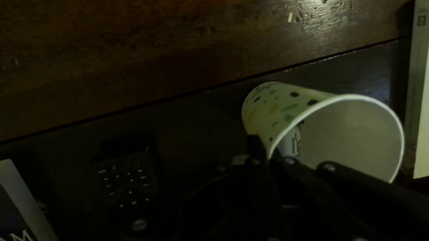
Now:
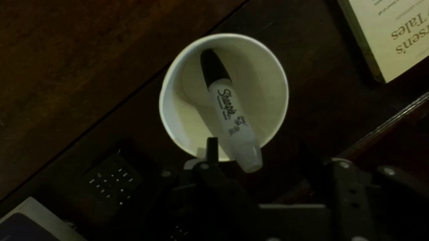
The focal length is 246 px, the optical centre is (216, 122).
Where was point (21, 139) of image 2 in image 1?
[32, 90]
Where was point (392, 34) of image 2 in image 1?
out of view
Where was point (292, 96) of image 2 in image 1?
hidden
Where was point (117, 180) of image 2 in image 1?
[131, 180]
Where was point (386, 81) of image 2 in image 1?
[414, 176]
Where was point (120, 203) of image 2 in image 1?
[121, 205]
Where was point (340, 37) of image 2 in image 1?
hidden
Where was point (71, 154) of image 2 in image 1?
[84, 129]
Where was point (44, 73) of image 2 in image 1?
[99, 30]
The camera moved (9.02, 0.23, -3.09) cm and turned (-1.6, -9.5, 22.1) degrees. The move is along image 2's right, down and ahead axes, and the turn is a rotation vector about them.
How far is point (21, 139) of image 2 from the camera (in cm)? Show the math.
Same point in image 1: (32, 90)
Lens distortion: small
With the camera's turn undone = (32, 90) rotated by (1.6, 9.5, -22.1) degrees = (88, 144)
Shift in x = 88 − 21 = 67 px
Pixels from centre = 88 − 216 = -128 px
Depth = (focal length × move right − pixels from centre × move ahead) ÷ shift = (246 × 9.02 − (-128) × (-3.09)) ÷ 67 = (2218.92 − 395.52) ÷ 67 = 1823.4 ÷ 67 = 27.2 cm
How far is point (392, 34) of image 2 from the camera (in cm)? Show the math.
Same point in image 1: out of view, so can't triangulate
Depth ≈ 25.8 cm
